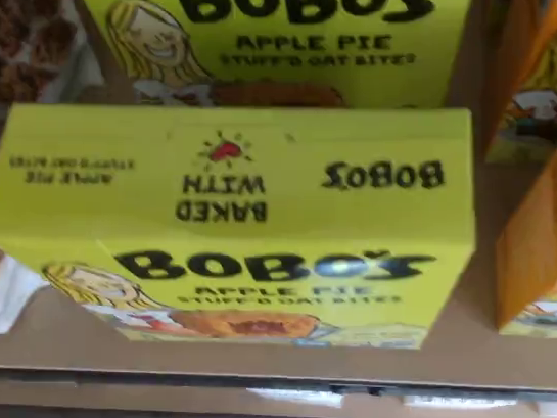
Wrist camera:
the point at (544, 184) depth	0.245 meters.
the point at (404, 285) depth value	0.221 meters.
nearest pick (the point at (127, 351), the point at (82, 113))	The point at (82, 113).
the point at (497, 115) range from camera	0.322 meters.
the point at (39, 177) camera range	0.204 meters.
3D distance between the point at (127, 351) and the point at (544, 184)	0.226 meters.
